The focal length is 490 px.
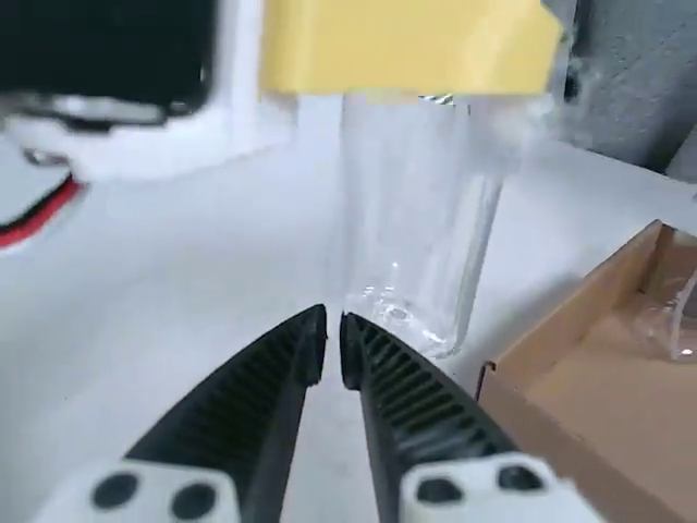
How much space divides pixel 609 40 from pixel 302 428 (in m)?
0.401

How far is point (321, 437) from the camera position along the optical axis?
0.242 m

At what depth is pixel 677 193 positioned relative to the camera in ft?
1.400

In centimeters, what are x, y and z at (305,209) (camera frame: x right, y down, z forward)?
(-4.3, -4.2, 39.8)

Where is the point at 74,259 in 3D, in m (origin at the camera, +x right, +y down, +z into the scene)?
(-0.200, -0.001, 0.347)

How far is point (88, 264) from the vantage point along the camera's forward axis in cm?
34.3

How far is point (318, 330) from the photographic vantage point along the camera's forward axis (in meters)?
0.132

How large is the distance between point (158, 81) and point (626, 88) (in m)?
0.464

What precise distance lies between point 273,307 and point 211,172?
0.630ft

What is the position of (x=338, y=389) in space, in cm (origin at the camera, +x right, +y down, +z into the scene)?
(-1.1, 6.9, 26.3)

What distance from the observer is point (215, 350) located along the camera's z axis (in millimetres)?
284

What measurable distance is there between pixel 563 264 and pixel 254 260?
22.0cm

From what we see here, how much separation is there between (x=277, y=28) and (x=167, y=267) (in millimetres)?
303

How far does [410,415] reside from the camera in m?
0.096

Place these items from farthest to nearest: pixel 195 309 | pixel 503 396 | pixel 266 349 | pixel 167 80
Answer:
pixel 195 309, pixel 503 396, pixel 266 349, pixel 167 80

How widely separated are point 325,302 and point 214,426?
0.732ft

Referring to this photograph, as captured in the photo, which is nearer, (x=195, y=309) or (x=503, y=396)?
(x=503, y=396)

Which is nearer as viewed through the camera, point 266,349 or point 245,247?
point 266,349

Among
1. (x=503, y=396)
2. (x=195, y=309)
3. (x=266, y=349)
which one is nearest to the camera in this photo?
(x=266, y=349)

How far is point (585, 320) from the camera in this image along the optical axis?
28.0 cm

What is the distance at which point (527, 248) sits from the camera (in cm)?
36.5

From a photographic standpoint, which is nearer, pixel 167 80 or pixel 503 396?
pixel 167 80

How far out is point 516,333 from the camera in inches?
11.63
